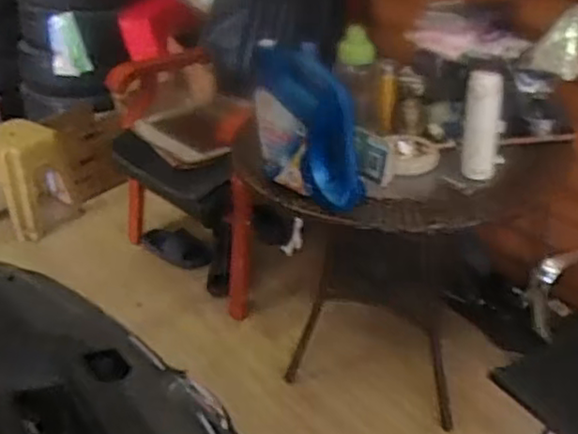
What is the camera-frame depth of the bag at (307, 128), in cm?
129.0
